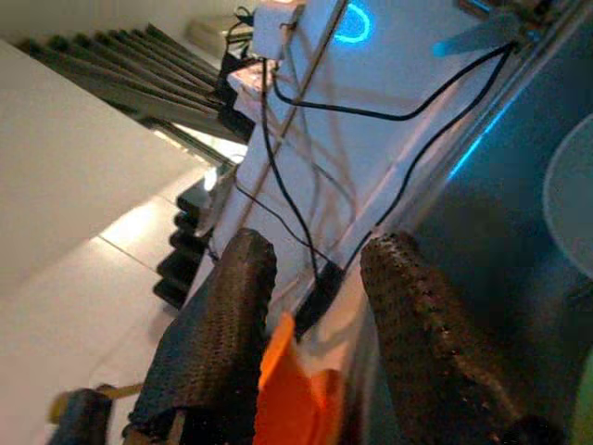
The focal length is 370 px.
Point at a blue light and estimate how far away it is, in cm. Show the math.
Location: (355, 27)
Edge pixels: (342, 21), (369, 33)
Size in the image = √((369 - 342)² + (33 - 21)²) = 30 px
True size ≈ 3.7 cm
Distance = focal length × true size / size in the image = 370 × 3.7 / 30 = 45.6 cm
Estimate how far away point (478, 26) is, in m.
0.34
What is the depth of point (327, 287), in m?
0.61
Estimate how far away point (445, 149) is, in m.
0.45
